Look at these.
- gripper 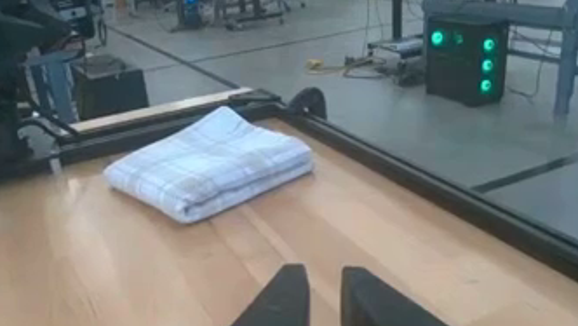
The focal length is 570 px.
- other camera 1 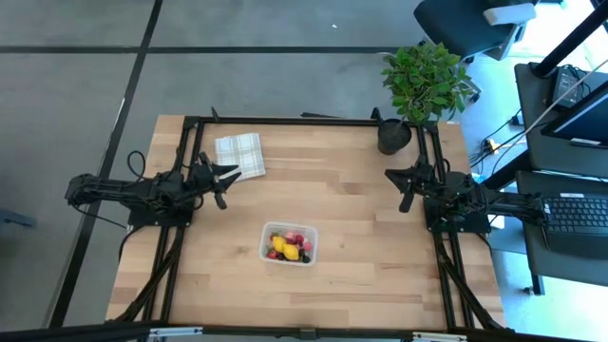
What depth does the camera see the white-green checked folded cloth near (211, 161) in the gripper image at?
54.8 cm

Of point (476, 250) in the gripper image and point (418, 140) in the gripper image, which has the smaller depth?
Point (476, 250) in the gripper image

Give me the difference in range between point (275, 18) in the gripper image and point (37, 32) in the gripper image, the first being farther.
486.3 cm

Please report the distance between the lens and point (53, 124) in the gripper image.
74.8 cm

